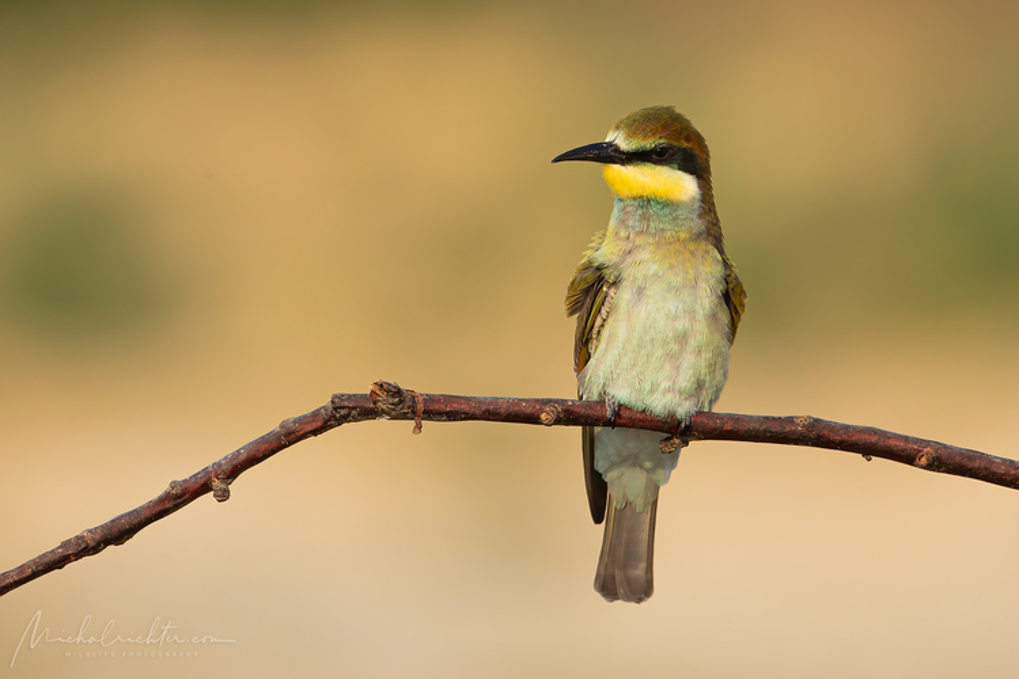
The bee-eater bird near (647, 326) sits 57.0 cm from the camera.
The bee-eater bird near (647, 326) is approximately 7.0 cm in width.
